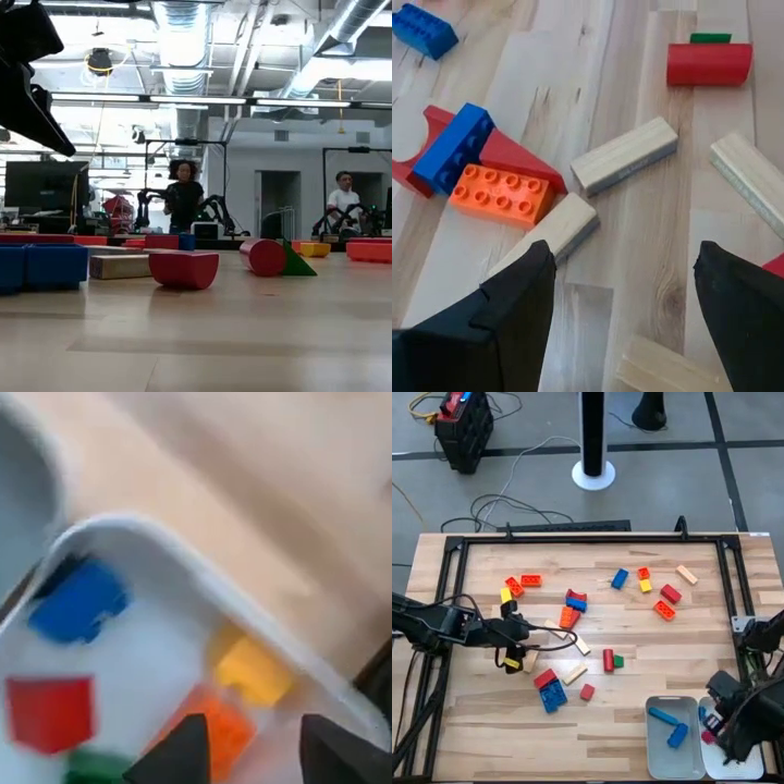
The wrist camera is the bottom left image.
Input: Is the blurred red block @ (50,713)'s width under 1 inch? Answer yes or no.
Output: No.
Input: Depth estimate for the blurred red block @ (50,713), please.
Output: 219 millimeters.
